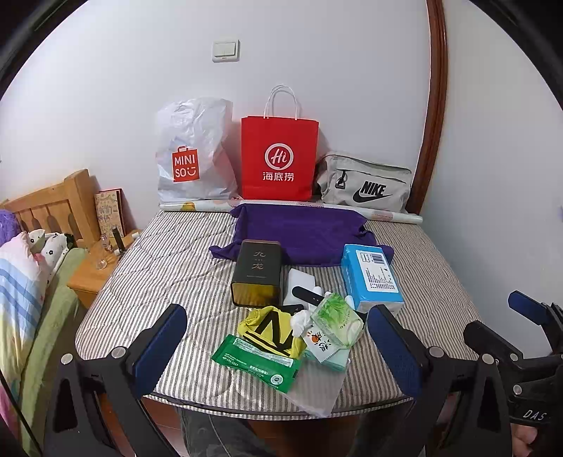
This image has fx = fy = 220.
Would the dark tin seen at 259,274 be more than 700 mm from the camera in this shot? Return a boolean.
False
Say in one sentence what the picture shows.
A table with a striped cover stands against a white wall, holding bags, boxes, packets and a dark cloth, with black gripper fingers reaching in from the bottom.
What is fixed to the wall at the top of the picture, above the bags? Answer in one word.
Switch
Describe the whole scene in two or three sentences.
A table with a striped cover stands against a pale wall in a room, with several bags lined up along its back edge and a purple cloth, boxes and colourful packets spread in front of them. A wooden bed frame and a small wooden stand are on the left, and a curved dark wooden post rises on the right. Black gripper parts come in from the bottom and right of the view.
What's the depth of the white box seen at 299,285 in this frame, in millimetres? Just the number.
371
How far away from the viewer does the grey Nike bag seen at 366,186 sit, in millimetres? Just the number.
642
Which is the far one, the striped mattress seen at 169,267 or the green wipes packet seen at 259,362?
striped mattress
